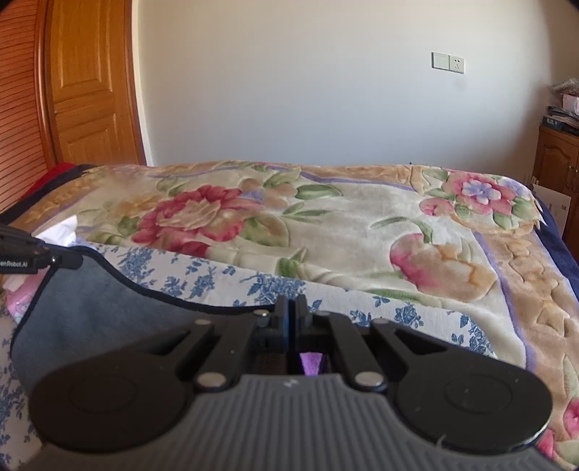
extra depth of the point at 193,23 over the point at 449,239: 75.7 cm
greater camera distance (the point at 106,129, the point at 306,18): The point at 106,129
Euclidean the point at 249,328–the point at 106,129: 182.8 cm
camera-to-point at 283,75 distance: 121.4 cm
